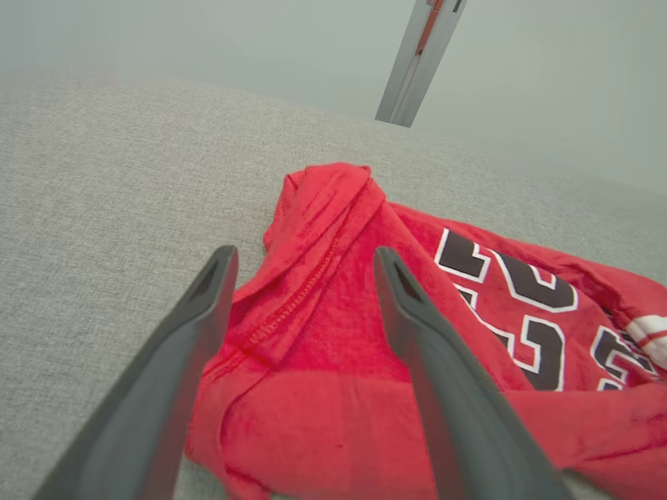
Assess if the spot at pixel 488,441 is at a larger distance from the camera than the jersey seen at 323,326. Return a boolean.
False
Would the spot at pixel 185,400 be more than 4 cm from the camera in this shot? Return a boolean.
True
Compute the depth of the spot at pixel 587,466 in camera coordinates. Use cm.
Roughly 15.2 cm from the viewpoint.
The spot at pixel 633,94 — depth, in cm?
69.9 cm.
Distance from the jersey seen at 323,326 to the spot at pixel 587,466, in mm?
About 126 mm apart.
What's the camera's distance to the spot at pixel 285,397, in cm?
That's 12.9 cm.
